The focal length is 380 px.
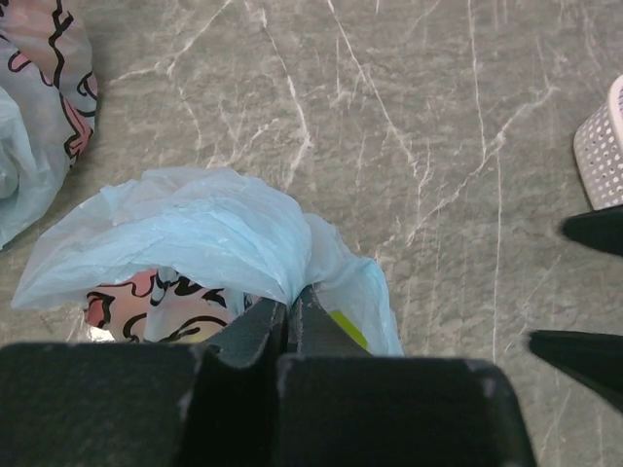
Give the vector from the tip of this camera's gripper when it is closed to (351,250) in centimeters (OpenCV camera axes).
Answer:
(5.1, -0.2, 26.5)

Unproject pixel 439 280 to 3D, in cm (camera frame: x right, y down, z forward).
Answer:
(14.4, 5.0, 42.2)

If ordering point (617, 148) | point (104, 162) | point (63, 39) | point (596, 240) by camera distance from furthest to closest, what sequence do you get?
point (617, 148) > point (104, 162) > point (63, 39) > point (596, 240)

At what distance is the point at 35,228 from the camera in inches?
14.26

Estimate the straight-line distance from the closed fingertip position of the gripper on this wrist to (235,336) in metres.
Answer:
0.065

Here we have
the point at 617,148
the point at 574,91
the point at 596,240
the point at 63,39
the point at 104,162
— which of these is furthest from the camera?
the point at 574,91

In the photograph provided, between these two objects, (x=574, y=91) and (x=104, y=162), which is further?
(x=574, y=91)

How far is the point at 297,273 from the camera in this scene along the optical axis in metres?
0.139

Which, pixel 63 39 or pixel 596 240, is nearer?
pixel 596 240

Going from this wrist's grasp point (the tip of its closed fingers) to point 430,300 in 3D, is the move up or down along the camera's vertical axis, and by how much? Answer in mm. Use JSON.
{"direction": "down", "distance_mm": 52}

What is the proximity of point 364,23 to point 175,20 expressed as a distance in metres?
0.249

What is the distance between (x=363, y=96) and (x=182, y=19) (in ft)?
0.804

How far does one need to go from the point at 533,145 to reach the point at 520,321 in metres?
0.244

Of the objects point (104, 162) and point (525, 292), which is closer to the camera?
point (104, 162)

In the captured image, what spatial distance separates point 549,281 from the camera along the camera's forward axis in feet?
1.470

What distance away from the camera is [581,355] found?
14.9cm

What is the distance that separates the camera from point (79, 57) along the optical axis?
0.366 metres

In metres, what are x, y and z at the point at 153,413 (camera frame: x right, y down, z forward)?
(-0.013, 0.014, 0.030)

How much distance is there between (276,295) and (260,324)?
0.025 m

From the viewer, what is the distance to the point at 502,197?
1.553ft

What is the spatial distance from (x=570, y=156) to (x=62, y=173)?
0.611 m

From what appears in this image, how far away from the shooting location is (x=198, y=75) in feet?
1.471

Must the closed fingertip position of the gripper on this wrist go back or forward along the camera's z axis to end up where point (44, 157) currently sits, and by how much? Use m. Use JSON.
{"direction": "forward", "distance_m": 0.168}

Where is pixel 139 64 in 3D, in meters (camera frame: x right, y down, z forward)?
(-0.198, -0.199, 0.439)

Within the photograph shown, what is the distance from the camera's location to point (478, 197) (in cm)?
46.7

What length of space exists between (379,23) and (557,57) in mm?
285

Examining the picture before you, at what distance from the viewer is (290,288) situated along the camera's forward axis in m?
0.124
